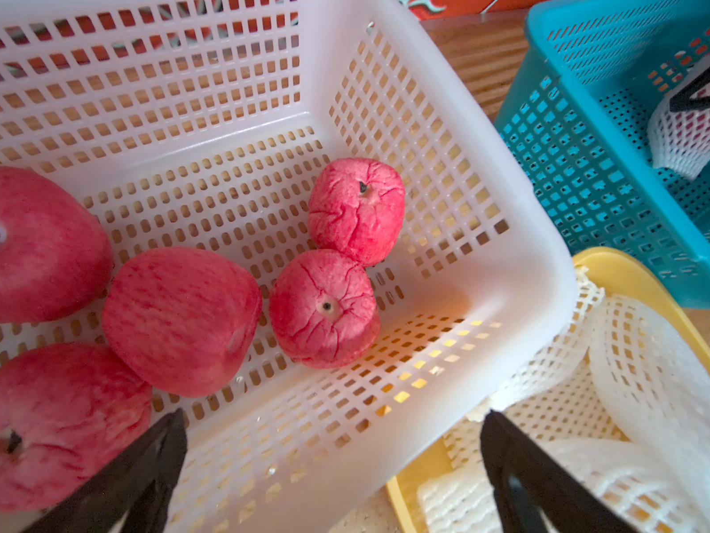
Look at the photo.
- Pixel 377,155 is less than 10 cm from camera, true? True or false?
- false
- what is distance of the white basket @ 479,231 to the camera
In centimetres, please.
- about 19.5 cm
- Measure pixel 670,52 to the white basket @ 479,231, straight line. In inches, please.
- about 16.9 in
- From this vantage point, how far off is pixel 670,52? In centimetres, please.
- about 38.9 cm
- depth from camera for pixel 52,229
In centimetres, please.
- about 13.4 cm
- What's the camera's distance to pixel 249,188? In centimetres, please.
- about 23.7 cm
